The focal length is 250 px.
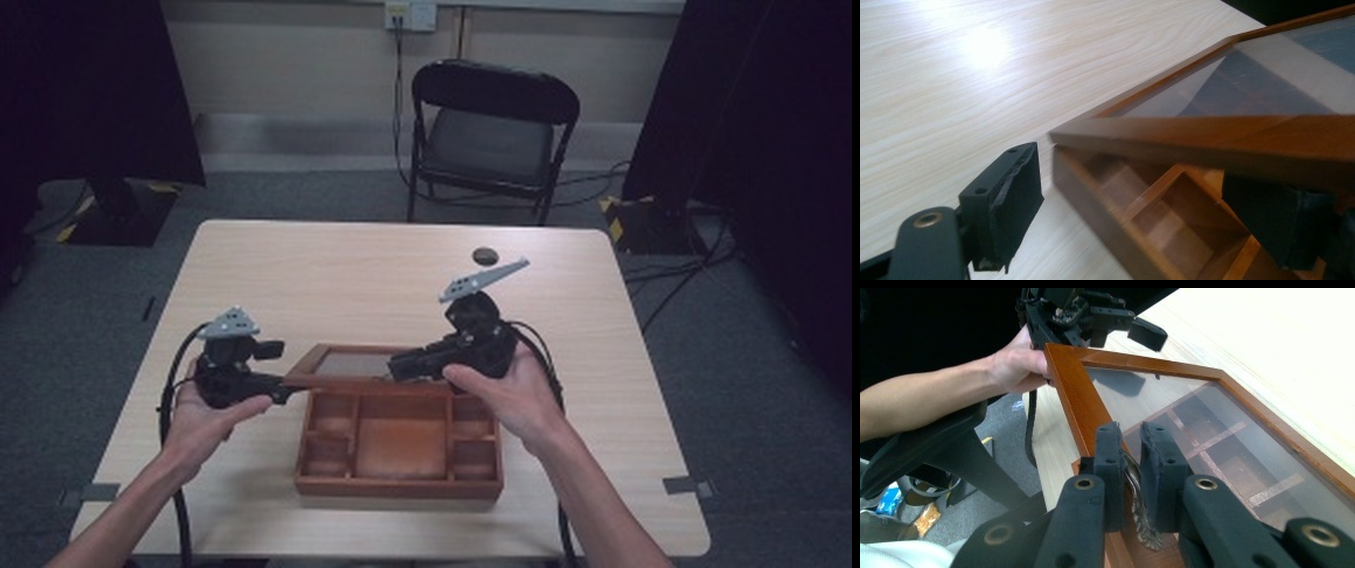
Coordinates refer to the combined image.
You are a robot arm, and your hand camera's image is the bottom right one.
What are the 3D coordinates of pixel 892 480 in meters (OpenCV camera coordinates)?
(-0.352, 0.084, 0.413)

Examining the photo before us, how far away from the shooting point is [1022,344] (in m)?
0.27

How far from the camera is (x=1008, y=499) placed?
23.28 inches

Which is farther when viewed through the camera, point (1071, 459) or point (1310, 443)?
point (1071, 459)

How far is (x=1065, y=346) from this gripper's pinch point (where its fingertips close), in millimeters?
132

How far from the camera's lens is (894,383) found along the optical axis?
35.9 centimetres

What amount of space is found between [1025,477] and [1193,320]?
3.995 feet

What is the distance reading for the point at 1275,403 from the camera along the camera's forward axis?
29.3cm

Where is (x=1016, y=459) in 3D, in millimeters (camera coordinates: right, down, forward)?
(-528, 179, 1496)

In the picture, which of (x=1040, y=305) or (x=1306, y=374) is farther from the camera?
(x=1306, y=374)

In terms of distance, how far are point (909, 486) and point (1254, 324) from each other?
1.82 m

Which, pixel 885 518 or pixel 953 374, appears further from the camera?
pixel 885 518

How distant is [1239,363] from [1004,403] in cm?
180.3

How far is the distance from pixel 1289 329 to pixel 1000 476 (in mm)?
574

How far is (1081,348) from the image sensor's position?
0.721 ft

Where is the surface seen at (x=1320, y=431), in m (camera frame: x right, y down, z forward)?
(0.221, 0.002, 0.259)

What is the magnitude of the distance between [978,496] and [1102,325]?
153.4cm

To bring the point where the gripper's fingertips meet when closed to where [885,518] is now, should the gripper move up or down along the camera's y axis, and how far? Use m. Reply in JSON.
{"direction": "down", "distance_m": 0.576}

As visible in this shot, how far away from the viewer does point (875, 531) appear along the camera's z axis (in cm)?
157.6

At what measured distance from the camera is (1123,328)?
27.6 cm

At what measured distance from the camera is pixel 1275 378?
0.31 meters

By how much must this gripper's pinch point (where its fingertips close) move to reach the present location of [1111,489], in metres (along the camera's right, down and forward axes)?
(-0.007, 0.011, -0.031)

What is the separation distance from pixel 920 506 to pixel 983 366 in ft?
6.00

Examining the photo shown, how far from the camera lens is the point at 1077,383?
0.577 ft

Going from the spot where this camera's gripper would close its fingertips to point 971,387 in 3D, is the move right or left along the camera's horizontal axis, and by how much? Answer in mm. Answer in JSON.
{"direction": "left", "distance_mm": 185}

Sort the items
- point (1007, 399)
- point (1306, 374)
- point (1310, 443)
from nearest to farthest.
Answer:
point (1310, 443), point (1306, 374), point (1007, 399)

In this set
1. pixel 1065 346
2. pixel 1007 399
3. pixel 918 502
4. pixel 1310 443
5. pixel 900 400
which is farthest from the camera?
pixel 1007 399
